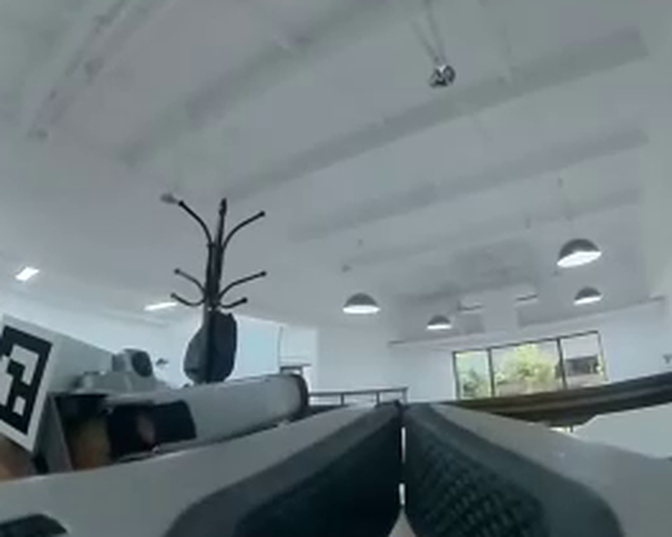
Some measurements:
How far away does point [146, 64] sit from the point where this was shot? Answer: approximately 3.48 m
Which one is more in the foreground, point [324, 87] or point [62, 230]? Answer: point [324, 87]
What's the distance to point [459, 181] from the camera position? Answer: approximately 5.35 m
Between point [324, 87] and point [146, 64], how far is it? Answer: approximately 1.89 m
